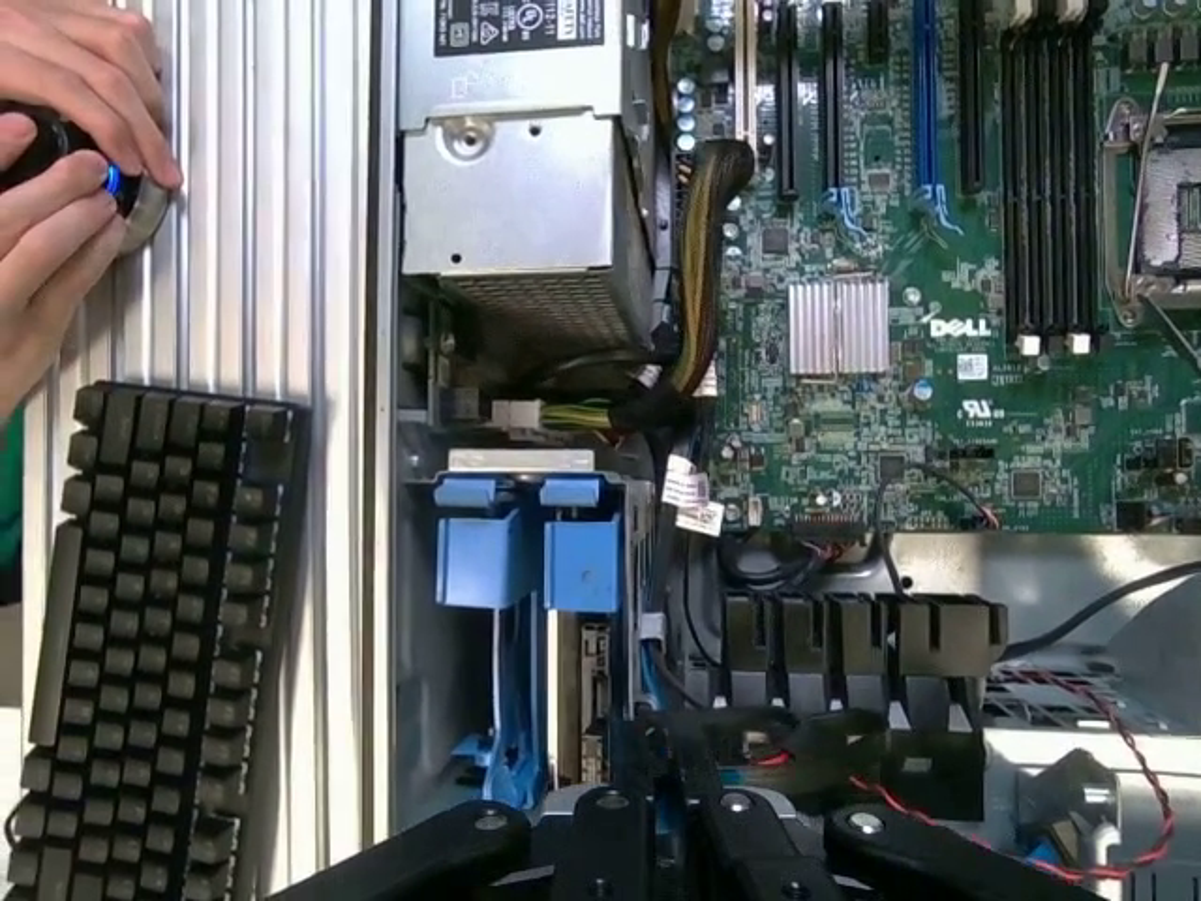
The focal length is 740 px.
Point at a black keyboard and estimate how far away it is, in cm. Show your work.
Pixel: (173, 571)
Opposite edges: (44, 635), (274, 670)
Span in the image = sqrt((274 - 44)**2 + (670 - 635)**2) = 233 px
True span ~ 11.9 cm
Depth = focal length * true span / span in the image = 740 * 11.9 / 233 = 37.8 cm
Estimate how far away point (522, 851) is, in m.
0.10
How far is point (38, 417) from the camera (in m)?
0.41
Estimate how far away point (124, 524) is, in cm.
37.4
